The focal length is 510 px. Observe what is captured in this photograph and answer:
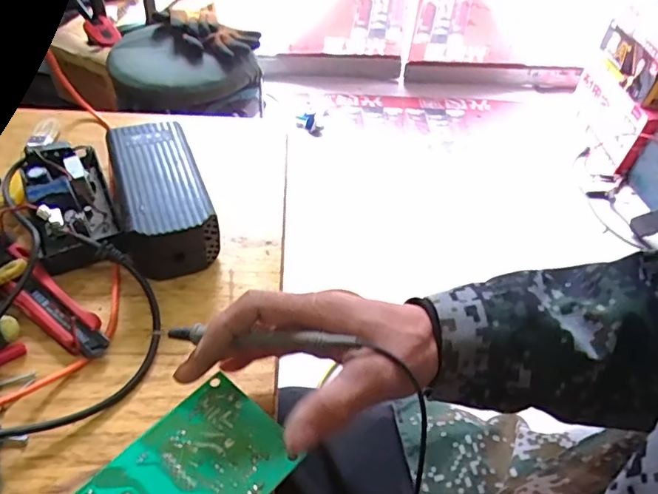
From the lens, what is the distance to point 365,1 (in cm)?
149.0

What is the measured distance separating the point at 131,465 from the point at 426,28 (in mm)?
1555

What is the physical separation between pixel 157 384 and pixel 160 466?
0.09 m

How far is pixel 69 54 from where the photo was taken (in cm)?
107.4

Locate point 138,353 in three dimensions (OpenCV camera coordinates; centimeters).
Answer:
(-14.8, 8.3, 39.3)

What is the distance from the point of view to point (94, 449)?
0.34 meters

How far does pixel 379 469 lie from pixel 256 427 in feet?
0.73

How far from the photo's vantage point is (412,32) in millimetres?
1596

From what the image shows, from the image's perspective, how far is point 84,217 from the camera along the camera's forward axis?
1.456 feet

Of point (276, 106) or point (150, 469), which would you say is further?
point (276, 106)

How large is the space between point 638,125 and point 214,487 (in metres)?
1.50

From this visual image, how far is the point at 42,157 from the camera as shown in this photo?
467 mm

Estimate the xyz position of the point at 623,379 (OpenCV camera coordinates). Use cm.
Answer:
(19.6, 8.8, 33.7)

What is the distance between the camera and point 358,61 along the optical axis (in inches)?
64.82

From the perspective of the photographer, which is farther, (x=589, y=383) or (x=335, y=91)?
(x=335, y=91)

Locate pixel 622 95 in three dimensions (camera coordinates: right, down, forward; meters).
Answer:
(0.861, -0.444, 1.487)

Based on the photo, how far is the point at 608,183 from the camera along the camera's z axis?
1479mm

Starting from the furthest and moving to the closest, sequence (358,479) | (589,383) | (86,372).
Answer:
(358,479) > (86,372) > (589,383)

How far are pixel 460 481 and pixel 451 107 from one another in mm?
1411

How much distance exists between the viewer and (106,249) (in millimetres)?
400

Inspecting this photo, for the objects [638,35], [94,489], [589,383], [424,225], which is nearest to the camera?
[94,489]

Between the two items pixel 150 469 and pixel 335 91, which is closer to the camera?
pixel 150 469

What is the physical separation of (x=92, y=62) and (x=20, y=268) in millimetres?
835
